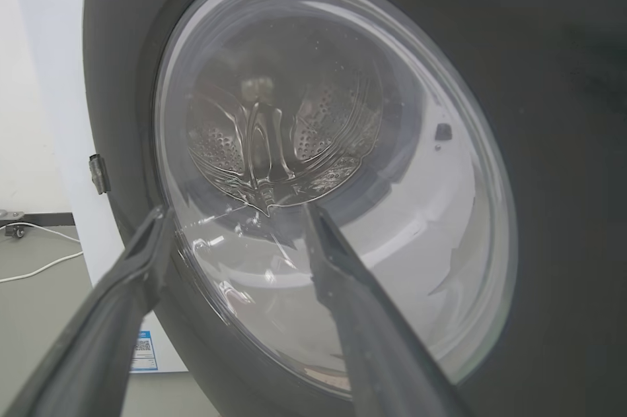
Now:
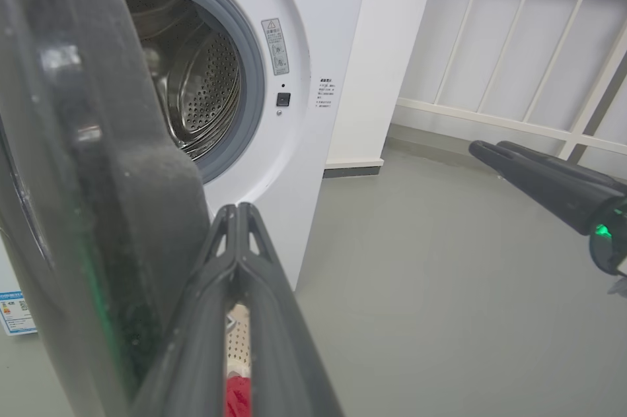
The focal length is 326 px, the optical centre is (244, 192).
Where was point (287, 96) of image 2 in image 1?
[447, 128]
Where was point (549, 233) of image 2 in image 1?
out of view
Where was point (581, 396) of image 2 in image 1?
out of view
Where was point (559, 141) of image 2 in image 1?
out of view
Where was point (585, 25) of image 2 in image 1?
out of view
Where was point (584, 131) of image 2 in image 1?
out of view
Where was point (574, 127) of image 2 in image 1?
out of view
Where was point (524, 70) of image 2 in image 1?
out of view
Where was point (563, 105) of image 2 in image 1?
out of view
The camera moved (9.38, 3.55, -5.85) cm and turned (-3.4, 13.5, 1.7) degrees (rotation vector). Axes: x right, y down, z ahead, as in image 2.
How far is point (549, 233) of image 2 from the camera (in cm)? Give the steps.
Same point in image 1: out of view, so can't triangulate
Depth ≈ 109.2 cm
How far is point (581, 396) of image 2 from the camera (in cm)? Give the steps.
Same point in image 1: out of view, so can't triangulate
Depth ≈ 59.7 cm
